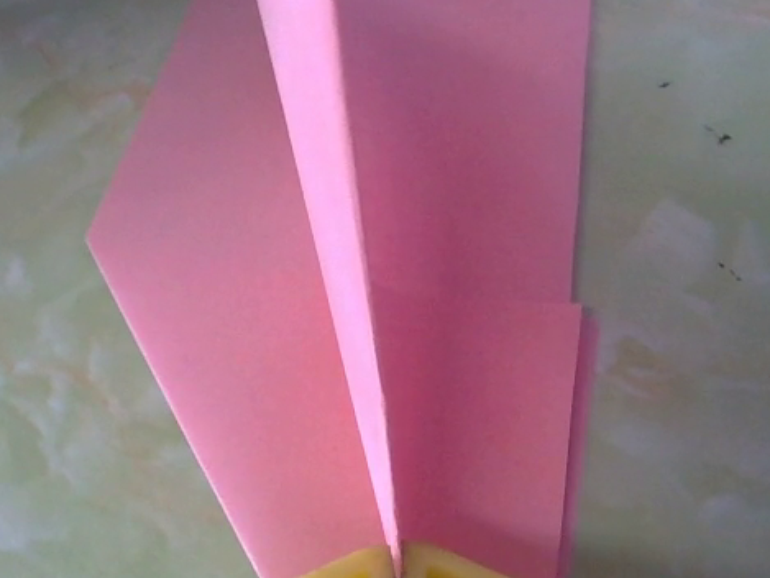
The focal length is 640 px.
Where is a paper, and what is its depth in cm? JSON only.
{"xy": [426, 53], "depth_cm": 13.8}
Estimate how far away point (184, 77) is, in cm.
14.9
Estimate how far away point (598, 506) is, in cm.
9.8
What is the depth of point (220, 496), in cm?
10.7
